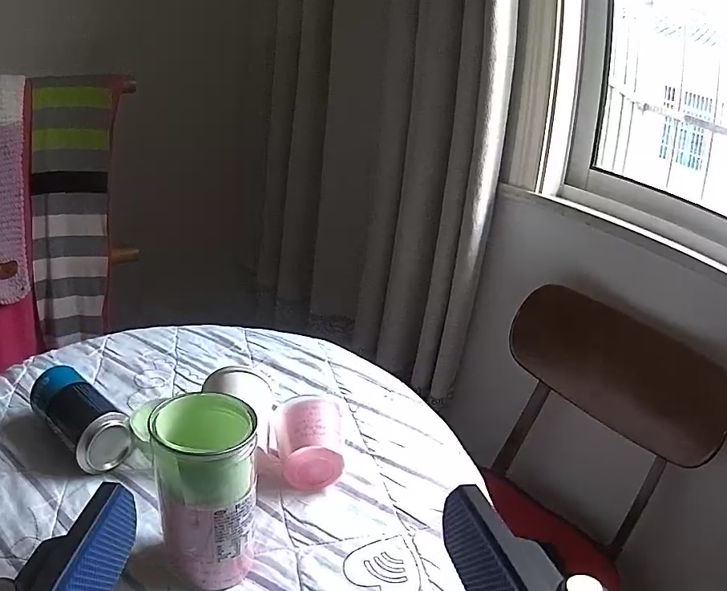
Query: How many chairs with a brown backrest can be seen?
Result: One
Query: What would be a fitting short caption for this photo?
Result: Cups and a can on a round table
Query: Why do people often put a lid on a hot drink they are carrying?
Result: A lid helps prevent spills and keeps the drink warm for longer.
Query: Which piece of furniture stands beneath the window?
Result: A chair with a brown backrest and a red seat is below the window.
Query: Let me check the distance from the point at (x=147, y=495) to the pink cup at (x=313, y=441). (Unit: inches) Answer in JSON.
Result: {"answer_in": 6.0}
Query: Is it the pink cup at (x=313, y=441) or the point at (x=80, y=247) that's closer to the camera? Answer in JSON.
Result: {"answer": "pink cup at (x=313, y=441)"}
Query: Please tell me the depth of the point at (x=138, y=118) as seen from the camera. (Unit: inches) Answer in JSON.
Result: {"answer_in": 52.5}
